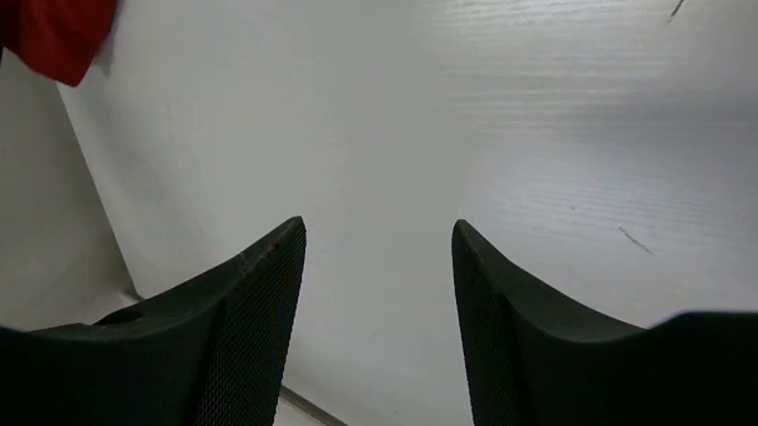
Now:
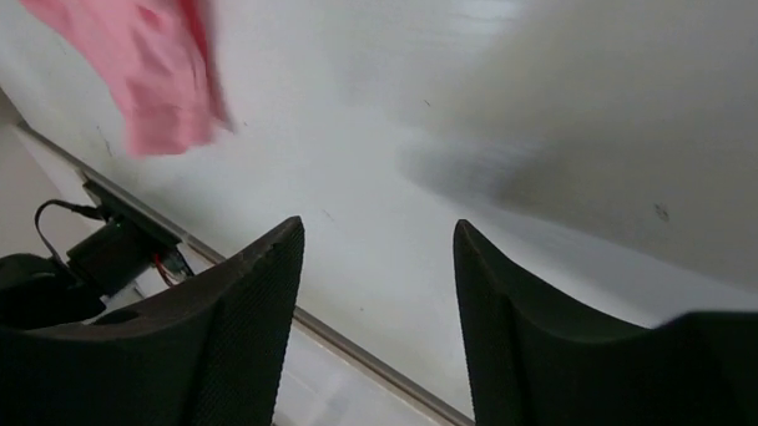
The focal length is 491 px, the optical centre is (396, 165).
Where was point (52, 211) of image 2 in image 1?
hidden
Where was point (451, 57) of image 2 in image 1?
[436, 237]
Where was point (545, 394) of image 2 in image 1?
on the gripper
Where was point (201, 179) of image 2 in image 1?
hidden
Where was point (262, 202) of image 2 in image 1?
[331, 332]
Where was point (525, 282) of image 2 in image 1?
on the gripper
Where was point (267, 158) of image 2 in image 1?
[339, 299]
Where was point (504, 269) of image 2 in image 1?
on the gripper
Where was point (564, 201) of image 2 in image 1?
hidden
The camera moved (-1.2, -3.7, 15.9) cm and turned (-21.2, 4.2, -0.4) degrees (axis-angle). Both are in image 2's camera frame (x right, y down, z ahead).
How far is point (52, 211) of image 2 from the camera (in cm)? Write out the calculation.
In image 1: hidden, so can't triangulate
Depth ≈ 70.5 cm
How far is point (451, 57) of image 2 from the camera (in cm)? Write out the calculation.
In image 1: (436, 237)
Lens distortion: small
Without the rotation = (436, 237) rotated by (21.2, -4.2, 0.4) degrees = (400, 53)
Parallax in x = 400 − 451 = -51 px
Pixels from centre = 400 − 396 = 4 px
Depth = (focal length × move right − pixels from centre × move ahead) ÷ parallax = (491 × (-1.2) − 4 × 15.9) ÷ (-51) = (-589.2 − 63.6) ÷ (-51) = -652.8 ÷ (-51) = 12.8 cm
